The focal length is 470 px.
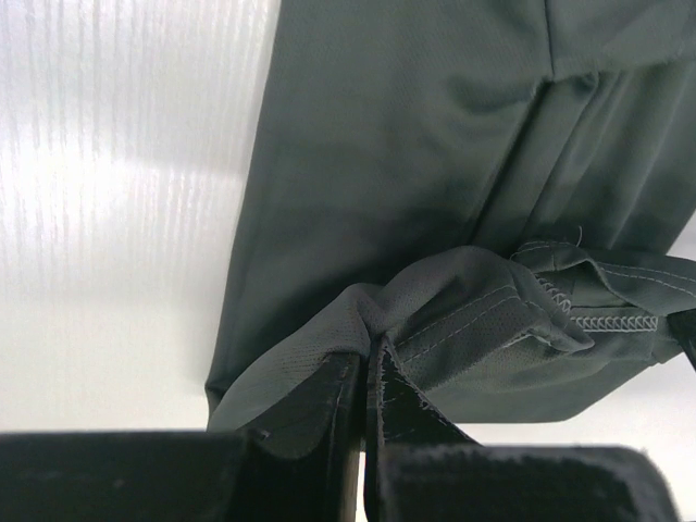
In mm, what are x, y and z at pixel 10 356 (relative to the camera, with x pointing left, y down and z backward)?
(140, 40, -208)

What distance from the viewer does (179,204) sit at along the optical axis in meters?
0.18

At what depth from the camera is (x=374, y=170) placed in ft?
0.60

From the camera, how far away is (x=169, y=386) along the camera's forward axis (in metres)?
0.23

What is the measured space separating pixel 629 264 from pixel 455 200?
79 mm

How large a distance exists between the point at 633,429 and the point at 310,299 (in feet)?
0.89

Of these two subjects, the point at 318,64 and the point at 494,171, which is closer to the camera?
the point at 318,64

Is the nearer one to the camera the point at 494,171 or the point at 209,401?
the point at 494,171

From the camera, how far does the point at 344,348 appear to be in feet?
0.41

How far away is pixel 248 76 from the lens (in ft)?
0.54

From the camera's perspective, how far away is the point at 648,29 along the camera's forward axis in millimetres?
154

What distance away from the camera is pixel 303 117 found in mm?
171

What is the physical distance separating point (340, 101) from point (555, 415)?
227mm

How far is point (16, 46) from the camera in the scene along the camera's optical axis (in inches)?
5.92

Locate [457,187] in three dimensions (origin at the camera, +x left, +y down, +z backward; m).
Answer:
(-0.046, -0.031, -0.192)

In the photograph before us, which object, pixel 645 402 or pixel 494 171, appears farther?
pixel 645 402

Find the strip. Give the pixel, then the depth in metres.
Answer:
(393, 131), 0.177 metres

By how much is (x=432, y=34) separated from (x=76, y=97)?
0.12 m
